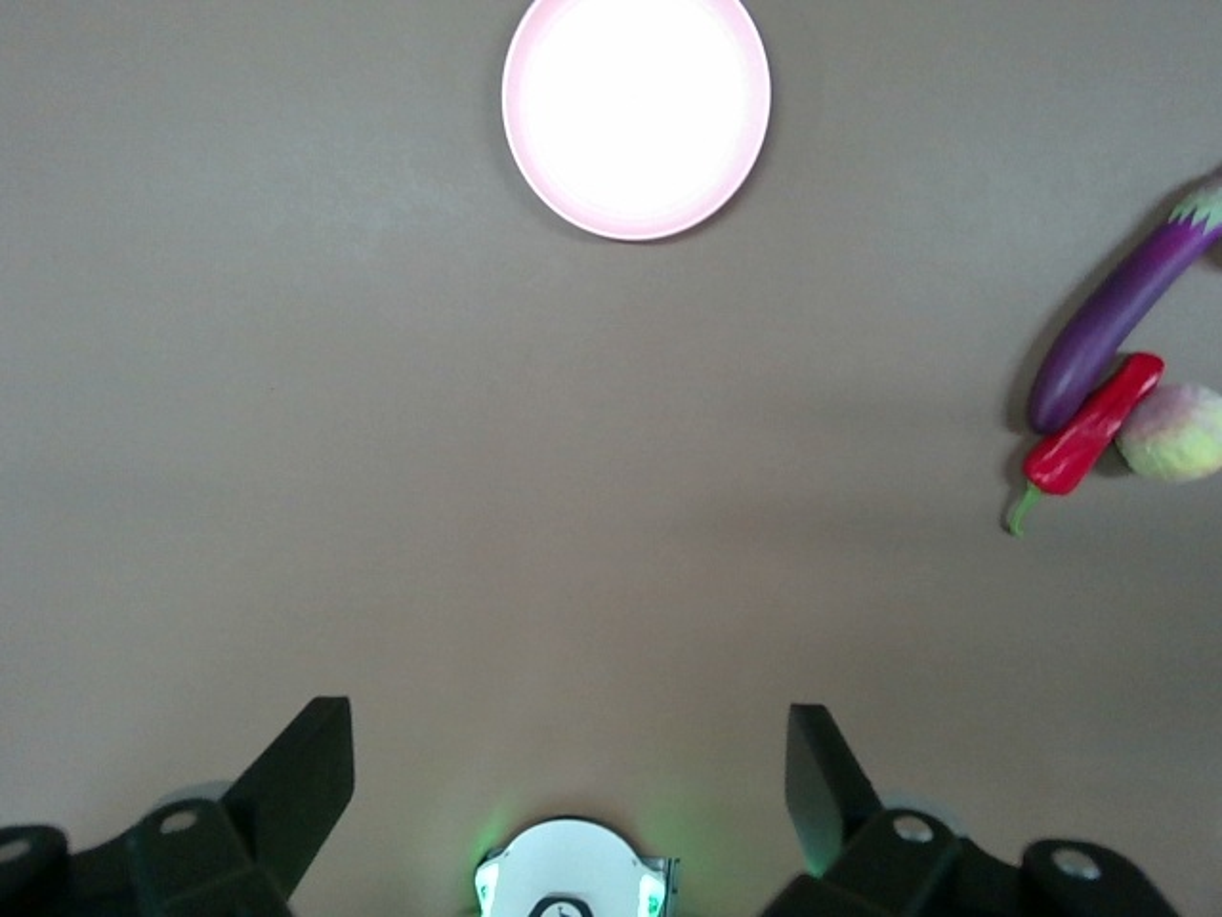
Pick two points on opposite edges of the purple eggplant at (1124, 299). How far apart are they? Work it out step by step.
True size ≈ 3.6 cm
Opposite edges: (1104, 283), (1143, 314)
Size in pixels = √((1143 - 1104)² + (314 - 283)²) = 50 px
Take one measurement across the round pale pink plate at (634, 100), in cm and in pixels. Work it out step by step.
True size ≈ 19.5 cm
Opposite edges: (505, 120), (766, 120)
Size in pixels = 766 - 505 = 261 px
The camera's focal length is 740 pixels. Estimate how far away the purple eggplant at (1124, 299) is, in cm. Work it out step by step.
Depth = focal length · true size / size in pixels = 740 · 3.6 / 50 = 53.3 cm
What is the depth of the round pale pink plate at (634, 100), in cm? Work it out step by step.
Depth = focal length · true size / size in pixels = 740 · 19.5 / 261 = 55.3 cm
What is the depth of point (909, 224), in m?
0.582
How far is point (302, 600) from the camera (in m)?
0.678
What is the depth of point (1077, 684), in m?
0.673
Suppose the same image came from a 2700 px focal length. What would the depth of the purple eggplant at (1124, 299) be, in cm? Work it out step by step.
Depth = focal length · true size / size in pixels = 2700 · 3.6 / 50 = 194.4 cm
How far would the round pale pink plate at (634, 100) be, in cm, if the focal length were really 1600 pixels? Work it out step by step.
Depth = focal length · true size / size in pixels = 1600 · 19.5 / 261 = 119.5 cm
